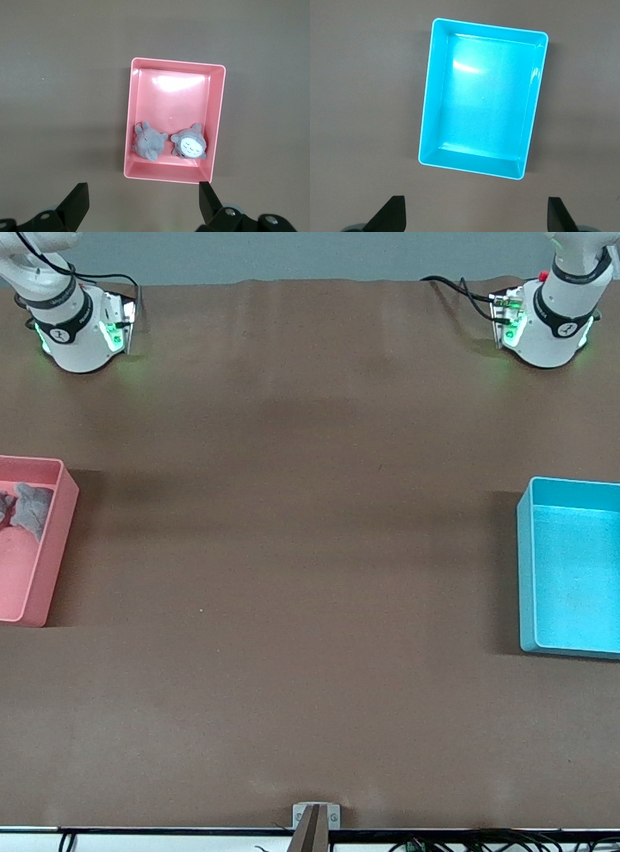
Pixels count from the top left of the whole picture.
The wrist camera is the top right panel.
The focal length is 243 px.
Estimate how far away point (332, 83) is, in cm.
62.7
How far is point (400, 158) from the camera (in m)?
0.649
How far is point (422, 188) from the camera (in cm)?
66.0
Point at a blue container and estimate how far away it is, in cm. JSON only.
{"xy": [480, 111], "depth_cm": 62.0}
